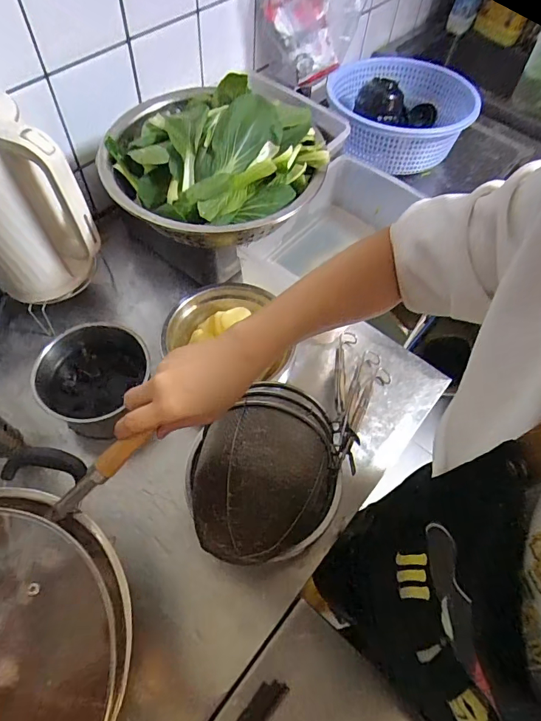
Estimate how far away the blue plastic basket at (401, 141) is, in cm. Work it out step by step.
Opposite edges: (327, 101), (481, 101)
Physical span ≈ 32.4 cm
Span in the image = 481 - 327 = 154 px
Focal length ≈ 440 px
Distance = focal length × physical span / span in the image = 440 × 32.4 / 154 = 92.6 cm
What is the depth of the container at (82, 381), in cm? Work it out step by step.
Opposite edges: (128, 329), (68, 428)
Physical span ≈ 16.8 cm
Span in the image = √((128 - 68)² + (428 - 329)²) = 116 px
Distance = focal length × physical span / span in the image = 440 × 16.8 / 116 = 63.7 cm
